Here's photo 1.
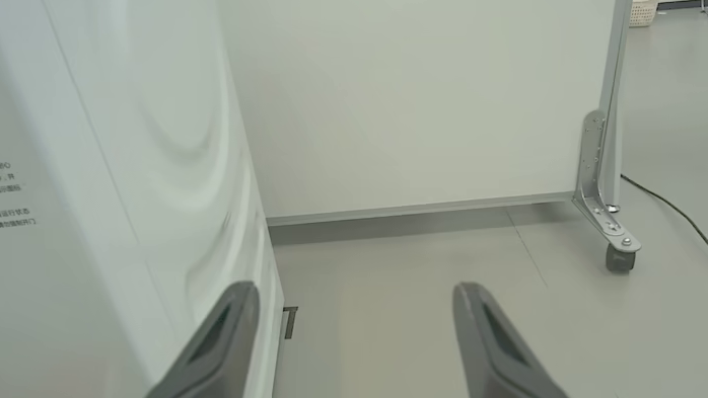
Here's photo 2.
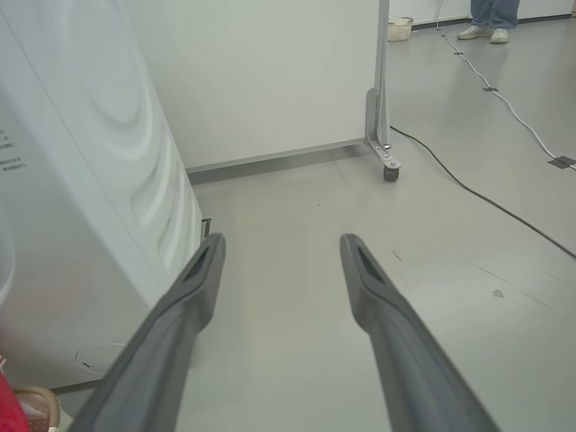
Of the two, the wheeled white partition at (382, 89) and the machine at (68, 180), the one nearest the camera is the machine.
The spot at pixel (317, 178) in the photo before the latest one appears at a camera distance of 94.7 cm.
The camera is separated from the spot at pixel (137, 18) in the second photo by 71.4 cm.
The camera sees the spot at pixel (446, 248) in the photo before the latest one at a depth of 103.0 cm.
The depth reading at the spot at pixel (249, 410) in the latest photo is 46.5 cm.
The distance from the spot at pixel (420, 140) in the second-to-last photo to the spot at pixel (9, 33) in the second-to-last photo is 73.3 cm.
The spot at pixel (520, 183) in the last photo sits 86.4 cm from the camera.
